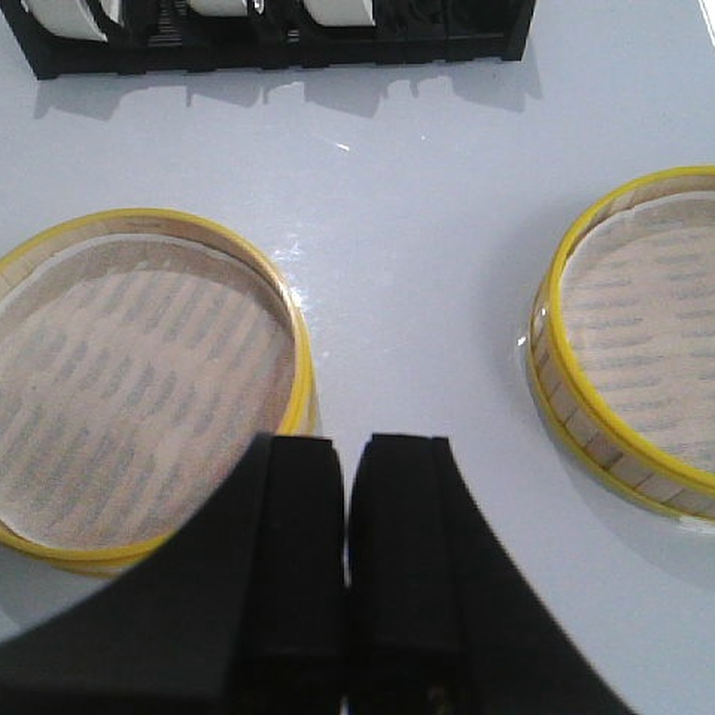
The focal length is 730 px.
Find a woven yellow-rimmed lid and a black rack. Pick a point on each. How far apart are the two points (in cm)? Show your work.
Woven yellow-rimmed lid: at (115, 361), depth ≈ 46.6 cm
Black rack: at (161, 36), depth ≈ 59.4 cm
Difference across the image ≈ 25.6 cm
Depth difference = 59.4 - 46.6 = 12.8 cm
Total distance = sqrt(difference across the image^2 + depth difference^2) = sqrt(25.6^2 + 12.8^2) = 28.6 cm
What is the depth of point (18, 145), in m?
0.573
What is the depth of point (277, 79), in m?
0.600
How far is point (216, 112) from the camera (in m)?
0.586
